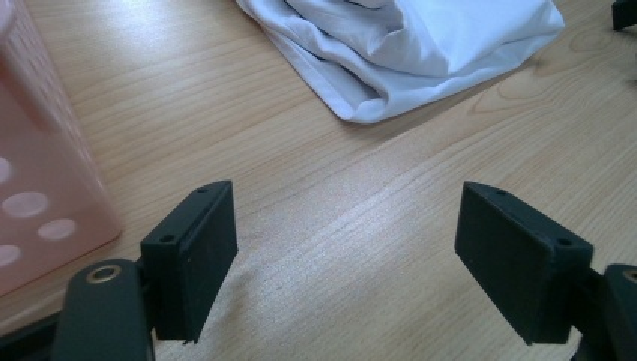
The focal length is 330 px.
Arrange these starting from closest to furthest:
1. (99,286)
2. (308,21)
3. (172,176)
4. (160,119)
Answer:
(99,286), (172,176), (160,119), (308,21)

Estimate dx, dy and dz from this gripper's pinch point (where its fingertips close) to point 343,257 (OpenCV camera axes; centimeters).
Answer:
(-0.1, 2.4, 1.4)

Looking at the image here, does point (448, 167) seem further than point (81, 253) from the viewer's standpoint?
Yes

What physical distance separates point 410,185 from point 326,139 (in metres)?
0.047

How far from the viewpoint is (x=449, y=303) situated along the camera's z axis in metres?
0.119

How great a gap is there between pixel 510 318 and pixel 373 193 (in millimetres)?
78

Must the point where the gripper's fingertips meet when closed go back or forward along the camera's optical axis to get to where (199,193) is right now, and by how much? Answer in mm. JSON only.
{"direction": "back", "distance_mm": 24}

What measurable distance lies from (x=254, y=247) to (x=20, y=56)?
0.284 feet

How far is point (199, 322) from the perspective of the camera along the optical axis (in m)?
0.072

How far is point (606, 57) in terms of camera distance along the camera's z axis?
23.7cm

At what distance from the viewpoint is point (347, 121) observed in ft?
0.544

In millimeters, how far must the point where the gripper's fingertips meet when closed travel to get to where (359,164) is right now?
46

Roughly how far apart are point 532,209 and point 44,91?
0.127m

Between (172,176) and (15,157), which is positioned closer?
(15,157)

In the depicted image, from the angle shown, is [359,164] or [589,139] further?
[589,139]

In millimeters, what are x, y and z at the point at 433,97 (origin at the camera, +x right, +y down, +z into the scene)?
(62, -44, 172)

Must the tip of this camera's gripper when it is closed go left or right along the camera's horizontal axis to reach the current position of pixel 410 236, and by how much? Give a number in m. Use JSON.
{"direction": "right", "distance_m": 0.028}

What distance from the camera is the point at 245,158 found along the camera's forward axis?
5.98 inches

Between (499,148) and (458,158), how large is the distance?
0.086ft

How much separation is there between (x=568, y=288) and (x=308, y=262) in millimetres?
80

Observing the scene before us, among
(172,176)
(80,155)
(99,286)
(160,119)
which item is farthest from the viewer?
(160,119)

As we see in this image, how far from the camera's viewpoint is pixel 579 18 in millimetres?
274

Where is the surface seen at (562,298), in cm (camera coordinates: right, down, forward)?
(5.0, 2.4, 6.5)

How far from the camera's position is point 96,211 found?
0.106 m

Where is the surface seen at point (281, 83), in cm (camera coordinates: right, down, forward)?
(-2.0, -5.6, 18.8)

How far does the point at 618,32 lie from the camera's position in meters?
0.264

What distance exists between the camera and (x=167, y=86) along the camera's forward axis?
0.584 ft
